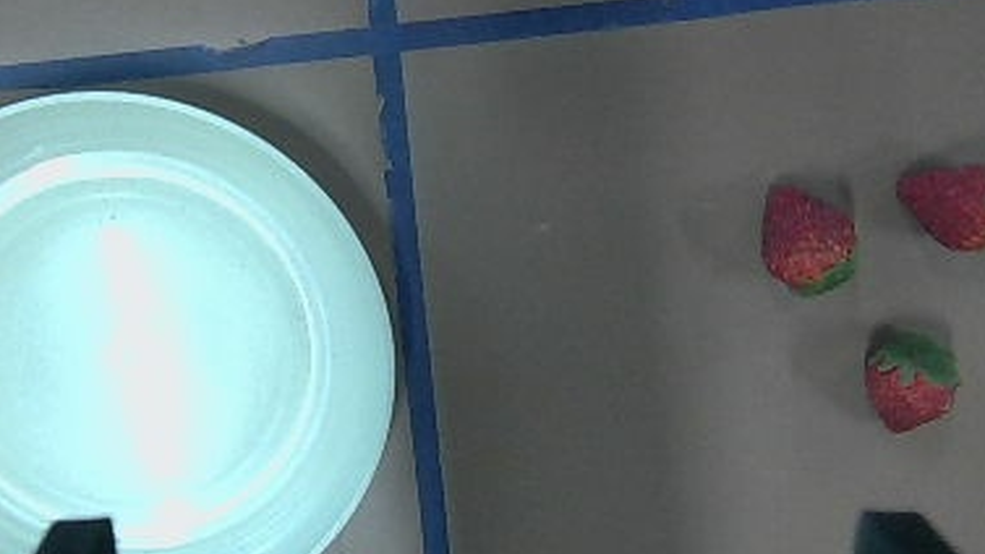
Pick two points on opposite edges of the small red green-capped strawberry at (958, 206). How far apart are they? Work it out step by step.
Real size ≈ 2.8 cm
Edge pixels: (958, 168), (958, 249)
Size in the image = 249 − 168 = 81 px
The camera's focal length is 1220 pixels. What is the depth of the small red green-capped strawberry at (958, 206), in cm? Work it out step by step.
Distance from the camera = focal length × real size ÷ size in the image = 1220 × 2.8 ÷ 81 = 42.2 cm
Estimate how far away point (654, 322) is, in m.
0.45
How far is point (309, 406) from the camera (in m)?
0.45
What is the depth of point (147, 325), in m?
0.44
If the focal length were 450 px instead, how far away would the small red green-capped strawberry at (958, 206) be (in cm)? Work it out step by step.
Distance from the camera = focal length × real size ÷ size in the image = 450 × 2.8 ÷ 81 = 15.6 cm
